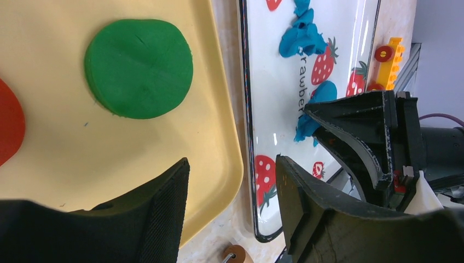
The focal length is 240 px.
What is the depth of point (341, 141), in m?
0.265
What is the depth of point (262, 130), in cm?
24.2
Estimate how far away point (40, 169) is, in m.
0.121
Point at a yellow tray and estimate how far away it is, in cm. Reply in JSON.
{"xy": [109, 159], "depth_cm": 14.4}
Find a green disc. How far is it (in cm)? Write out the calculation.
Pixel: (139, 68)
Opposite edges: (83, 69), (192, 69)
Size in the image = 192 - 83 = 109 px
Real size ≈ 6.4 cm
Distance = focal length * real size / size in the image = 240 * 6.4 / 109 = 14.1 cm
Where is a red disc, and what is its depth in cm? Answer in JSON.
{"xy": [7, 123], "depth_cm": 10.6}
